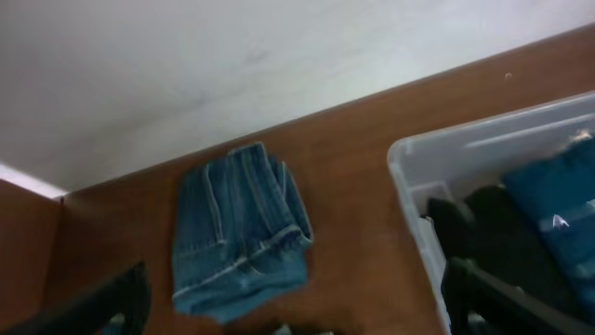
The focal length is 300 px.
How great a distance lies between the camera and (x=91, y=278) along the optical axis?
1.818 ft

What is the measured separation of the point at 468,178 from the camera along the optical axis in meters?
0.432

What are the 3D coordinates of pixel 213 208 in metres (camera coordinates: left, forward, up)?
(0.141, 0.501, -0.067)

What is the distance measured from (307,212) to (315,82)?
232 millimetres

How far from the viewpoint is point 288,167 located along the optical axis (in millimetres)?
563

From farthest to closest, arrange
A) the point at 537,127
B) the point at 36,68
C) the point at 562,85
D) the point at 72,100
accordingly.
the point at 562,85
the point at 72,100
the point at 36,68
the point at 537,127

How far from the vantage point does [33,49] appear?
1.297ft

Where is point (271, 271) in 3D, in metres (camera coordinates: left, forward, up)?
(0.039, 0.436, -0.149)

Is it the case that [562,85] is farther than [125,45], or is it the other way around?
[562,85]

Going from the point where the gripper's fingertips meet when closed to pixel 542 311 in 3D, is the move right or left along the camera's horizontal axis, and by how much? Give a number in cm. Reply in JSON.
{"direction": "right", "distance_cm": 5.1}

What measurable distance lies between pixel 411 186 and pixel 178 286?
379 mm

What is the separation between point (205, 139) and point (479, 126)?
1.555 ft

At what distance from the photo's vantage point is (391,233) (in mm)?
466

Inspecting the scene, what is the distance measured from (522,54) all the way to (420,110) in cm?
21.9

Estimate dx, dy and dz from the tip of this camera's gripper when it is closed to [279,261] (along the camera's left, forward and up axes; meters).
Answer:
(0.026, 0.339, -0.101)

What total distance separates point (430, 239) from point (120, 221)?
56.8 cm

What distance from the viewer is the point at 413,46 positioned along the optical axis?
518 millimetres

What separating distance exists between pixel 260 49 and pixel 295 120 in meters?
0.178

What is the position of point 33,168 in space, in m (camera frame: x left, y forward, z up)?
(0.518, 0.584, -0.001)

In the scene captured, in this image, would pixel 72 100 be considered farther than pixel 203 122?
No

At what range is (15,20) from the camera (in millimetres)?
363

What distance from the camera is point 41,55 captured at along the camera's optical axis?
0.404m

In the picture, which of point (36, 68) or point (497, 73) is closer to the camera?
point (36, 68)

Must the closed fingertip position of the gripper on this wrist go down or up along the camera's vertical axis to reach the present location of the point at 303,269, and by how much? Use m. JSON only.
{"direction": "down", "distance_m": 0.117}

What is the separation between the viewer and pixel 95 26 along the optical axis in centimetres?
38.5

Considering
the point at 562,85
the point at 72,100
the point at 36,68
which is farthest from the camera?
the point at 562,85

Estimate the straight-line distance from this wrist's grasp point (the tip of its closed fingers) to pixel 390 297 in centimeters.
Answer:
38.7
